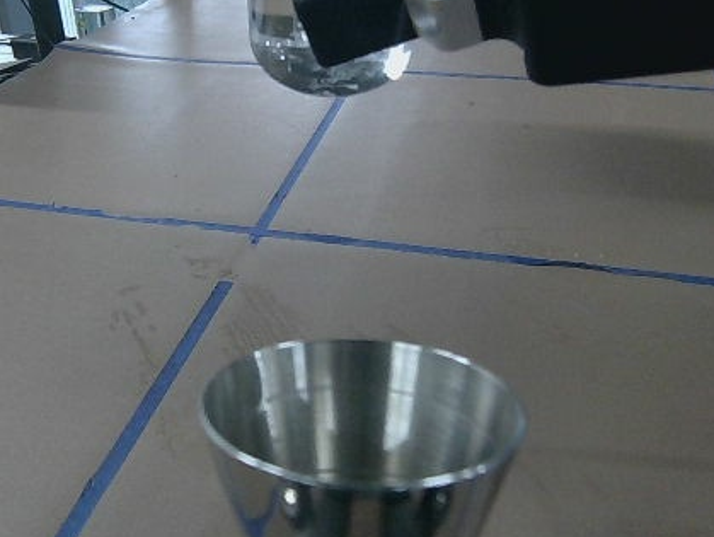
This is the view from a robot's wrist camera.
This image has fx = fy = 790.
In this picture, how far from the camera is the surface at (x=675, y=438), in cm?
Somewhere near 42.0 cm.

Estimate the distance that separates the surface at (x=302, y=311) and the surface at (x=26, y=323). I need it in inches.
About 7.0 in, straight-line.

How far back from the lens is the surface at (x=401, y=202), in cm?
Estimated at 64.2 cm.

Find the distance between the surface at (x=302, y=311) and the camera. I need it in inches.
Estimated at 20.0 in.

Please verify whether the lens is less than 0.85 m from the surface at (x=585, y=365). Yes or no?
Yes.

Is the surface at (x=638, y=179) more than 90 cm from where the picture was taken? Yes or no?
No.

